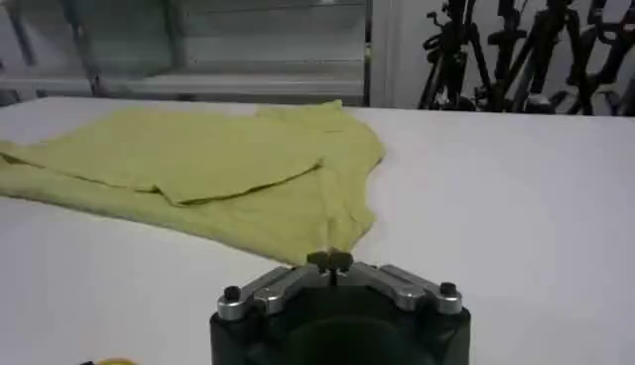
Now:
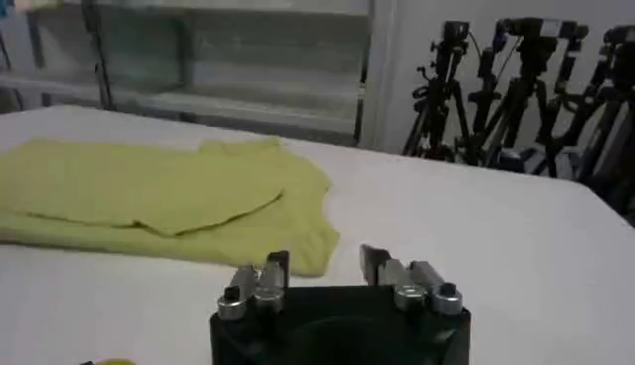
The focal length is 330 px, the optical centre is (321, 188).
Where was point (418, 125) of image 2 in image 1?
[432, 79]
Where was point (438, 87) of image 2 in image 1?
[452, 33]
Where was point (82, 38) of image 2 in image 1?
[67, 28]
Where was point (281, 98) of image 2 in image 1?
[281, 67]
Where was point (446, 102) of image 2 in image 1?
[464, 48]
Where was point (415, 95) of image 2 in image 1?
[426, 46]
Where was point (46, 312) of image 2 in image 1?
out of view
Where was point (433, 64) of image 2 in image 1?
[445, 8]
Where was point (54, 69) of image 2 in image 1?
[45, 67]
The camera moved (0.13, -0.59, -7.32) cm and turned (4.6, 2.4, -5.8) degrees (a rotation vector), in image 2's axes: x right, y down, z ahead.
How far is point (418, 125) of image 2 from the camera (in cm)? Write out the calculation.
Match in image 1: (432, 79)
Lens distortion: small
Without the rotation = (432, 79) rotated by (-4.6, -2.4, 5.8) degrees = (423, 119)
Shift in y = 119 - 125 = -6 px, too small to triangulate
Depth ~ 113.2 cm
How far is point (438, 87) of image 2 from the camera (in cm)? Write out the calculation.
Match in image 1: (452, 33)
Lens distortion: small
Without the rotation = (452, 33) rotated by (-4.6, -2.4, 5.8) degrees = (445, 79)
Shift in y = 79 - 87 = -8 px, too small to triangulate
Depth ~ 110.2 cm
